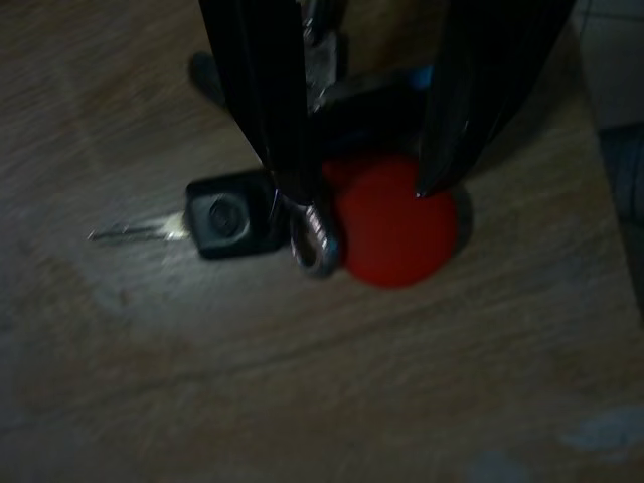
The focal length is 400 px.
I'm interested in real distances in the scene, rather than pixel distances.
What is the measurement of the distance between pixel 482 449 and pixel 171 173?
160mm

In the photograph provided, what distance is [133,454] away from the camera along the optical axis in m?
0.174

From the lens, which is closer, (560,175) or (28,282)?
(560,175)

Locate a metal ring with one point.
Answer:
(314, 246)

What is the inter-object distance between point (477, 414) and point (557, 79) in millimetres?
122

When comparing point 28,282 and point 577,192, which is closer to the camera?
point 577,192

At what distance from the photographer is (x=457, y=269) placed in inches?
5.57

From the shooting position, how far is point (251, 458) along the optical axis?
16.7cm

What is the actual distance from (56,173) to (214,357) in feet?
0.314

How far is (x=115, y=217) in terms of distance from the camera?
156 millimetres

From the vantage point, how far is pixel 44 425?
0.177m

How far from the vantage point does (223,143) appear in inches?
5.67

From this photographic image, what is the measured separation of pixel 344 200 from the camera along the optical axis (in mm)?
115

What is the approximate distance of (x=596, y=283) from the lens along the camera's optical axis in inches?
5.38

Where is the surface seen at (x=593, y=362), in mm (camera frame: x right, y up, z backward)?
(97, -41, -142)

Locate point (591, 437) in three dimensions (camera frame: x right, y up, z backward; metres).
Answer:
(0.101, -0.071, -0.148)

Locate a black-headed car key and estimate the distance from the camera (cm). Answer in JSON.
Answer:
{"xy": [224, 224], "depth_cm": 12.6}

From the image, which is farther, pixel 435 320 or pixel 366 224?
pixel 435 320

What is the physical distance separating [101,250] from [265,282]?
0.069 meters
